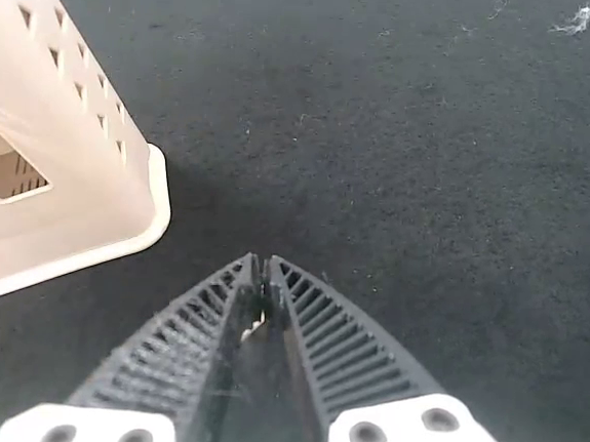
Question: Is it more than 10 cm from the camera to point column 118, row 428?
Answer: no

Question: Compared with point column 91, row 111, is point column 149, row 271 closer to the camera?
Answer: no

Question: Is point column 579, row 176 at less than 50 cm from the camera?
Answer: yes

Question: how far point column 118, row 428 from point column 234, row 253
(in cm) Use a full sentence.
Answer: Going straight from point column 118, row 428 to point column 234, row 253 covers 14.0 cm.

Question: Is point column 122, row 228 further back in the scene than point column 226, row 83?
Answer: no

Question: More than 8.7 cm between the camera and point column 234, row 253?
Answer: yes

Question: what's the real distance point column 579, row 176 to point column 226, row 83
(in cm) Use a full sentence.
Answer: The distance separating point column 579, row 176 and point column 226, row 83 is roughly 19.2 cm.

